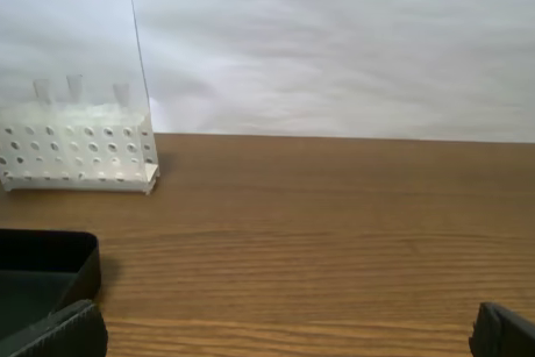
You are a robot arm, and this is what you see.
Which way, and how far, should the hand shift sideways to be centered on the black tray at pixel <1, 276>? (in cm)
left 26.9
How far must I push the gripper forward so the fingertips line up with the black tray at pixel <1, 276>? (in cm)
16.2
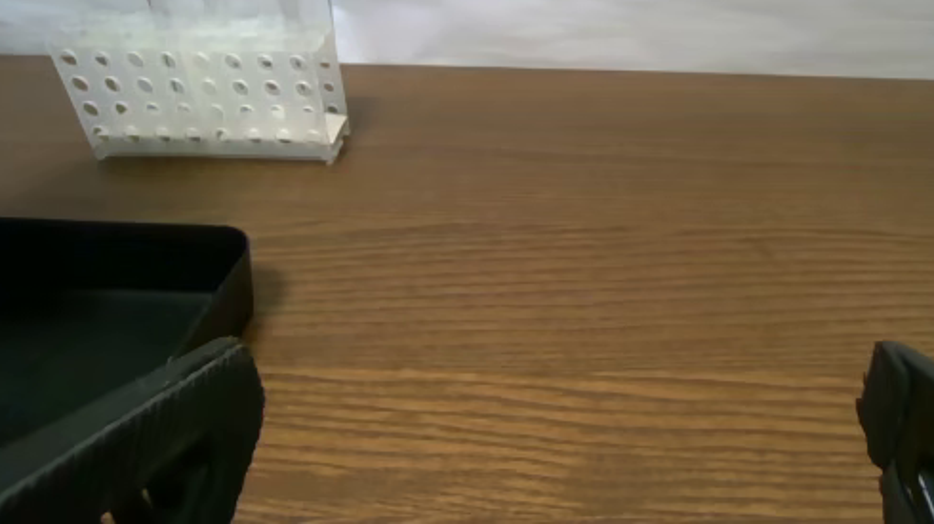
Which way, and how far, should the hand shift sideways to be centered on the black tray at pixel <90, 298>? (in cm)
left 26.9
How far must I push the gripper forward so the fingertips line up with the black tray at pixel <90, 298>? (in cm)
16.2
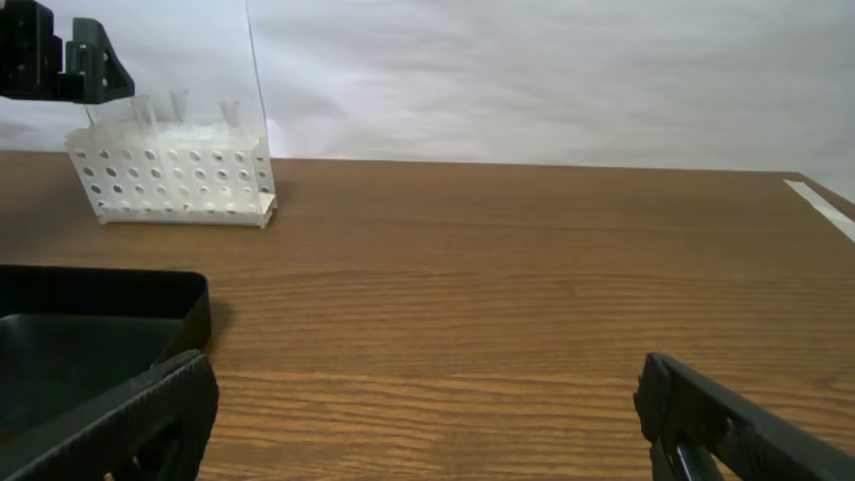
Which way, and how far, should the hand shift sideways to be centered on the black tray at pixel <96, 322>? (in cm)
left 26.8
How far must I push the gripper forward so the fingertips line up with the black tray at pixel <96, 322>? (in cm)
16.2
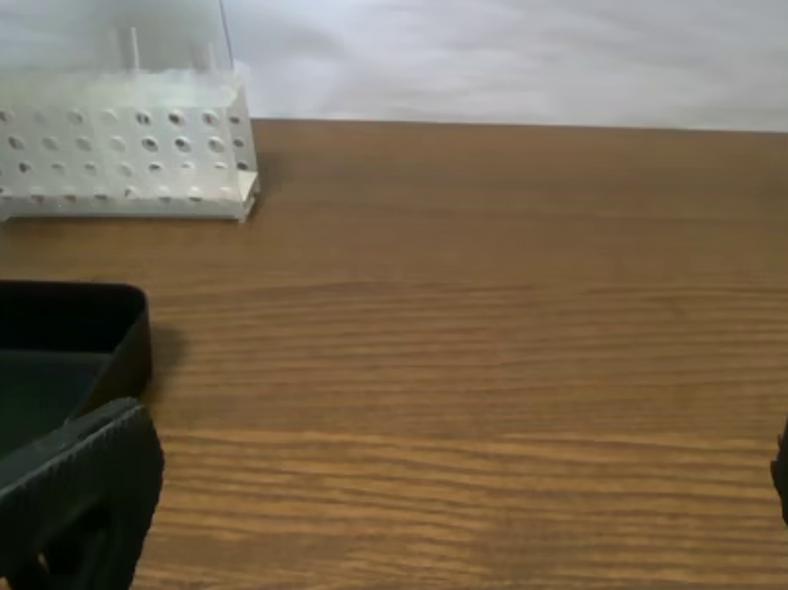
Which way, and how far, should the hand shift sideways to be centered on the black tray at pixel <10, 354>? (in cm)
left 25.7
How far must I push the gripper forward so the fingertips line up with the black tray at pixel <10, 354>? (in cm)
16.5
